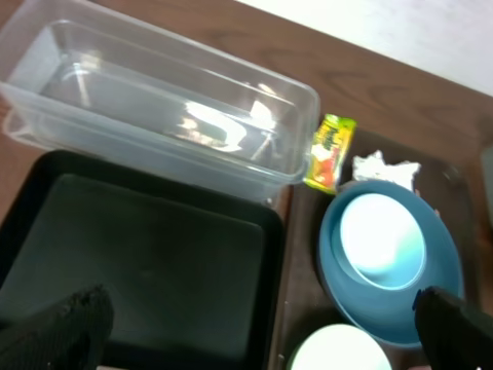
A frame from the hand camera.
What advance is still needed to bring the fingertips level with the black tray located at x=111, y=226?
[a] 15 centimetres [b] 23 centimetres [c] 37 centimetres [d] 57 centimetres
b
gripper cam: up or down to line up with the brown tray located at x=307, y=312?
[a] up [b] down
b
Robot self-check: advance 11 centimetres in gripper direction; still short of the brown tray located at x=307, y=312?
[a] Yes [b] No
a
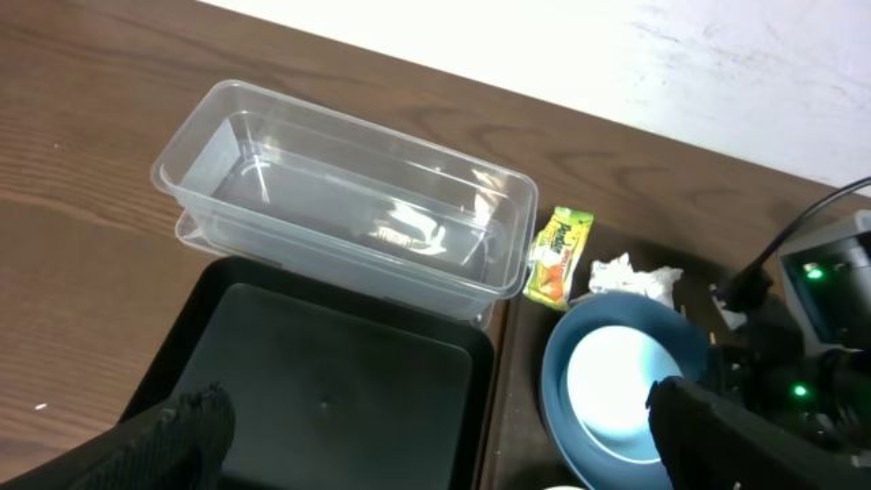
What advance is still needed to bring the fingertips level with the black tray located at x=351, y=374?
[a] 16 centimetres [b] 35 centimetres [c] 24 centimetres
c
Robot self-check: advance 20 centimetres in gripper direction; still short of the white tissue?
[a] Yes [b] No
a
